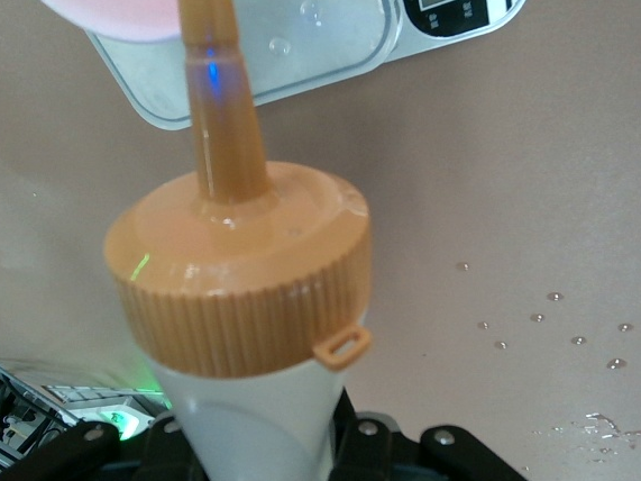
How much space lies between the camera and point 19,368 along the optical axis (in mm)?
612

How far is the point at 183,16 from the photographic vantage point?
0.073 m

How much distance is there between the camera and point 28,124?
30.4 centimetres

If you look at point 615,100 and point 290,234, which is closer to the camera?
point 290,234

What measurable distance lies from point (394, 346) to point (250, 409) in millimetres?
326

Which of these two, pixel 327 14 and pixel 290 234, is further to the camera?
pixel 327 14

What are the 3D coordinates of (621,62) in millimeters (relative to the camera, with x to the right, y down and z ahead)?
(143, -85, 205)

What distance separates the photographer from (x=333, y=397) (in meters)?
0.094

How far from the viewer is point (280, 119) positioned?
0.863 ft

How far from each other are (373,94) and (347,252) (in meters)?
0.186

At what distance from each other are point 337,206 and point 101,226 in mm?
337

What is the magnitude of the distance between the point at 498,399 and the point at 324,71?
1.166ft

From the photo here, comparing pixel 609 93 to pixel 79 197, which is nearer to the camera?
pixel 609 93

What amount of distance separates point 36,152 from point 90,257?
0.371 ft

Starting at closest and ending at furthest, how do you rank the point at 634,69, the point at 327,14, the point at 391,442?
the point at 391,442 → the point at 327,14 → the point at 634,69

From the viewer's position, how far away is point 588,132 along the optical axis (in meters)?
0.230

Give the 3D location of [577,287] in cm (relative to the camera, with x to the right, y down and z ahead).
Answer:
(17.9, 3.2, 30.3)

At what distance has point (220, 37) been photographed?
0.072 m

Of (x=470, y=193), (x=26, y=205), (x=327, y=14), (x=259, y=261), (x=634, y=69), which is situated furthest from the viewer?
(x=26, y=205)

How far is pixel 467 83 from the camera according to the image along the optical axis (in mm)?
226

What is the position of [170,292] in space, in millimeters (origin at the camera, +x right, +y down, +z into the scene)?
(-24, 8, 68)

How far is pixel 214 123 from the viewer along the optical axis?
0.075m

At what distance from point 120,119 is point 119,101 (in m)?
0.013
